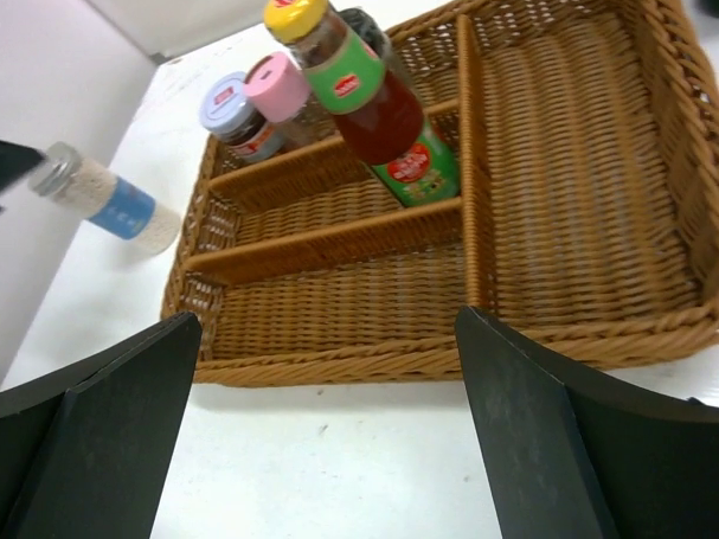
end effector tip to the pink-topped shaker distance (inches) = 10.4
